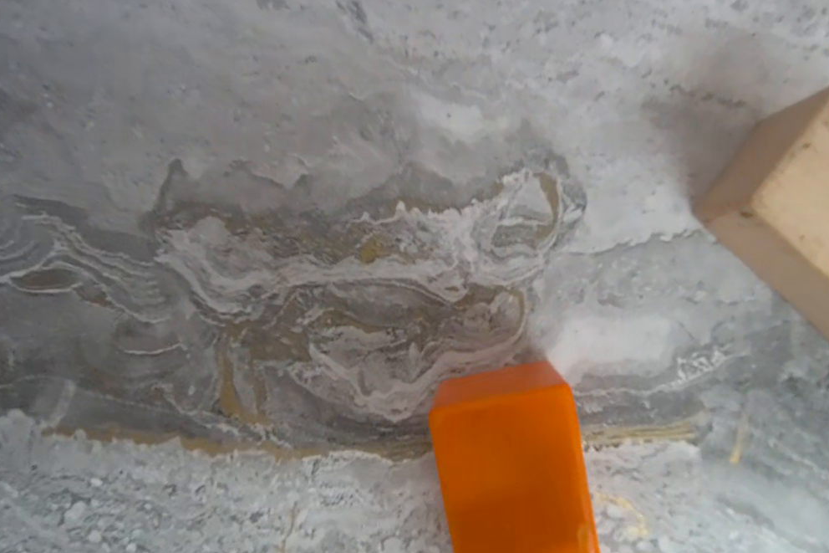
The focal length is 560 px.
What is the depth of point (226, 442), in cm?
13.8
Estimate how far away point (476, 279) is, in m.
0.136
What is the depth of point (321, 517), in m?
0.139
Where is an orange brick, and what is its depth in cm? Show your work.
Pixel: (502, 421)
Edges: (453, 546), (592, 519)
Size in the image = √((592 − 453)² + (546 − 519)²) = 142 px
Physical size ≈ 2.8 cm
Depth = focal length × physical size ÷ size in the image = 560 × 2.8 ÷ 142 = 11.0 cm
